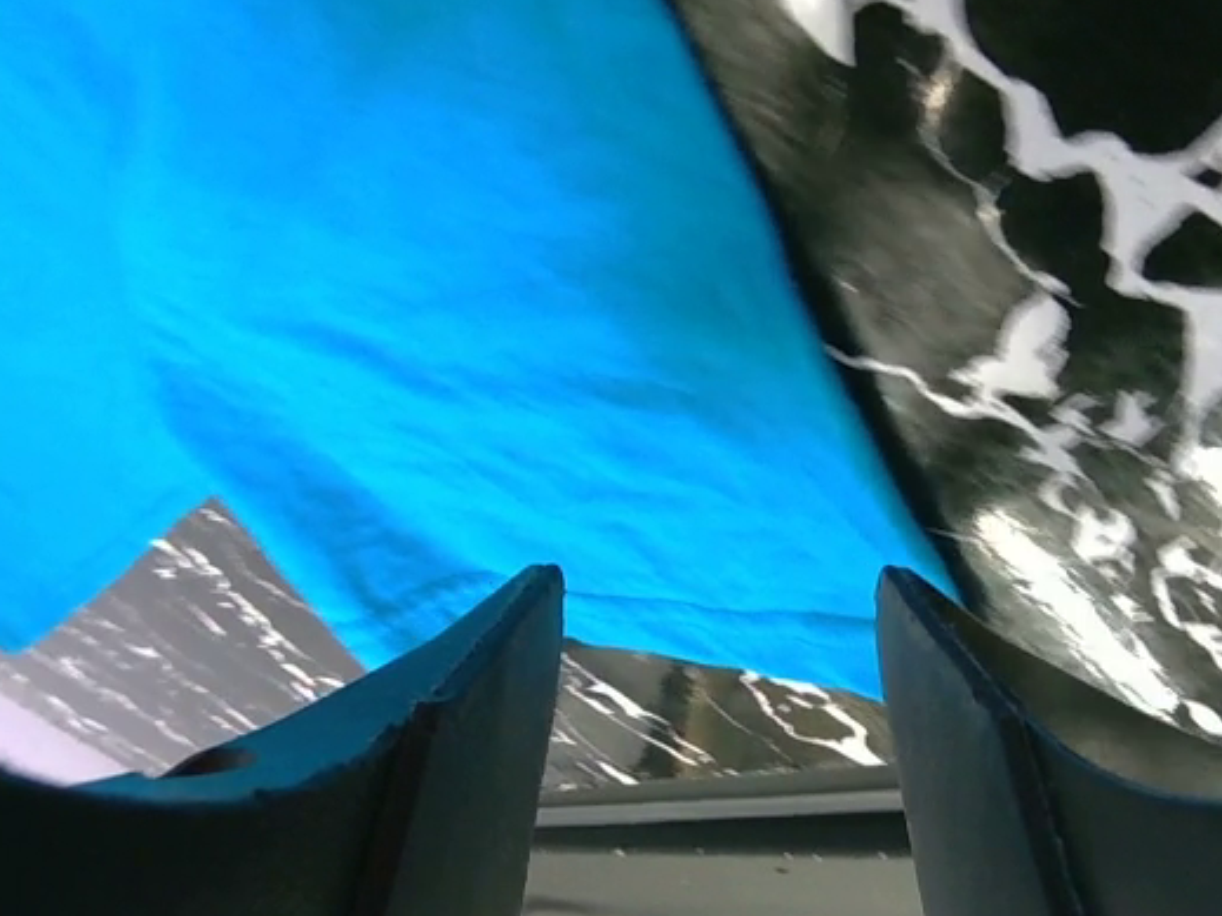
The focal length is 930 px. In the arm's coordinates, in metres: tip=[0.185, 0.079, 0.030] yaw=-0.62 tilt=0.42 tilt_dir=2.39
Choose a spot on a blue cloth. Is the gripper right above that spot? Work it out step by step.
Blue cloth: at (375, 241)
Spot straight below the gripper: (762, 499)
Offset right in the image ≈ -0.065 m
Offset up in the image ≈ 0.040 m
Image right, in the arm's axes = (cos(yaw), sin(yaw)) = (cos(-0.62), sin(-0.62)) = (0.814, -0.581)
Image up, in the arm's axes = (-sin(yaw), cos(yaw)) = (0.581, 0.814)
Move = offset right * image right + offset up * image up = -0.065 * (0.814, -0.581) + 0.040 * (0.581, 0.814) = (-0.030, 0.070) m
Target = tip + move = (0.185, 0.079) + (-0.030, 0.070) = (0.155, 0.149) m
Distance to move = sqrt((-0.030)^2 + 0.070^2) = 0.076 m
Lined up (within 0.02 m)? 0.076 >= 0.02, so no
